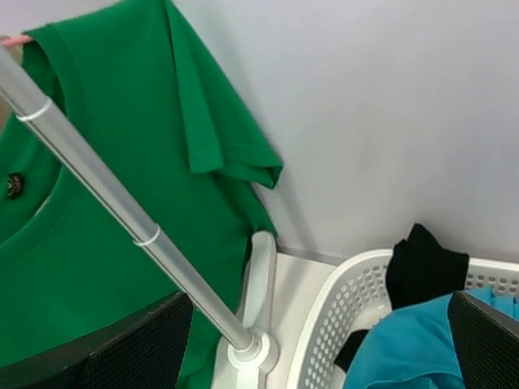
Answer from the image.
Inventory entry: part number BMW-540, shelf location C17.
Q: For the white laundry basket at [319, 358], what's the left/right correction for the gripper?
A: 0.4 cm left
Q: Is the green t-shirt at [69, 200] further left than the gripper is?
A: Yes
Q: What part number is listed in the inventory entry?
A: The part number listed is BMW-540.
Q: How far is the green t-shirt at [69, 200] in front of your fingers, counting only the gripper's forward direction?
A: 16.4 cm
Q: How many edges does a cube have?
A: A cube has 12 edges.
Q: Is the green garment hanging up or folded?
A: The green garment is hanging up.
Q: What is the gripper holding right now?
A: Nothing
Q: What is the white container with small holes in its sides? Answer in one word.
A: Basket
